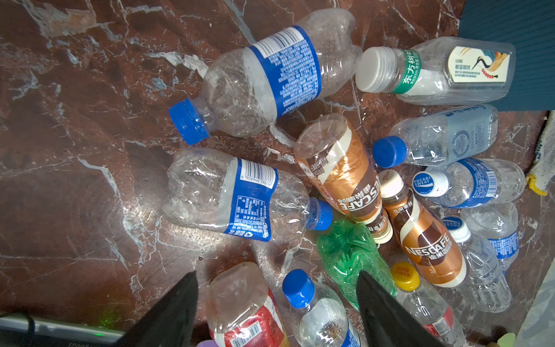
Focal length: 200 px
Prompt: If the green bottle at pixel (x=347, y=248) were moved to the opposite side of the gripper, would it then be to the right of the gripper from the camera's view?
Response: no

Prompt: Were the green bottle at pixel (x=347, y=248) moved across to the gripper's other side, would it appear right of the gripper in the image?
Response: no

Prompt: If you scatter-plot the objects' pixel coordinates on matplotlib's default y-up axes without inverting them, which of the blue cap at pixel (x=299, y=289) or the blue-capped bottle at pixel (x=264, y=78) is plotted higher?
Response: the blue cap

